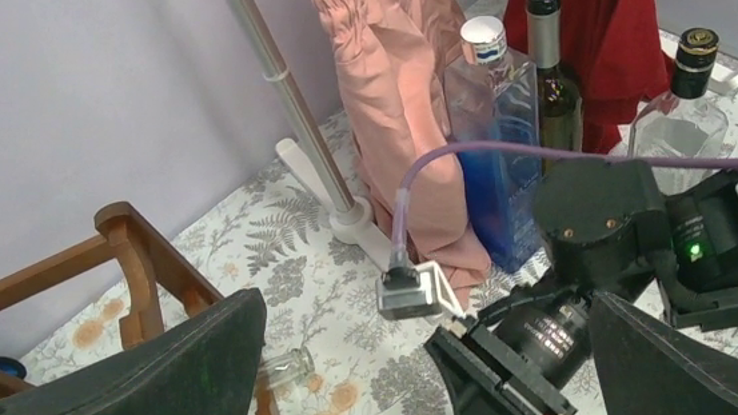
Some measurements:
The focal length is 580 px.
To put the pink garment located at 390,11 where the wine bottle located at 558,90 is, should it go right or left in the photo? right
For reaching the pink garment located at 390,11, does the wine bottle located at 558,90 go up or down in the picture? up
